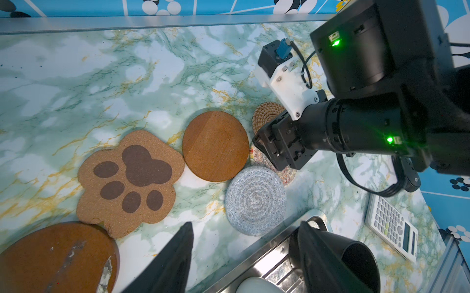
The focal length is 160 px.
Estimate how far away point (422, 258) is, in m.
0.424
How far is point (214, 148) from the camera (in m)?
0.265
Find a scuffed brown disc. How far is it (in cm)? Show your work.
Location: (216, 148)
Edge pixels: (215, 111), (215, 181)
Span in the image = 181 − 111 = 70 px
Physical span ≈ 10.8 cm
Depth = focal length × physical span / span in the image = 160 × 10.8 / 70 = 24.7 cm
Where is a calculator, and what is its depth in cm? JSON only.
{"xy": [385, 221], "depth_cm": 37.8}
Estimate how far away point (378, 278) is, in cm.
23.0
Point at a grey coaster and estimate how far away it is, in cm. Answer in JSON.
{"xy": [255, 195], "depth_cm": 28.7}
